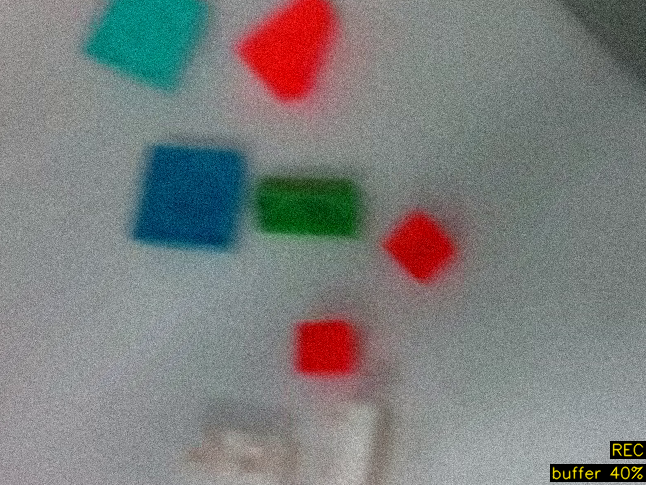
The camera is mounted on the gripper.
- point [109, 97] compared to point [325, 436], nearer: point [325, 436]
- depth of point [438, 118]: 31.2cm
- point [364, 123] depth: 31.7cm
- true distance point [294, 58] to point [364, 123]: 3.0cm
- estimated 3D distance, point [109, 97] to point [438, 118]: 11.3cm
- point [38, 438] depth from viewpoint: 31.6cm
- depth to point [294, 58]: 31.5cm
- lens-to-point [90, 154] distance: 33.7cm
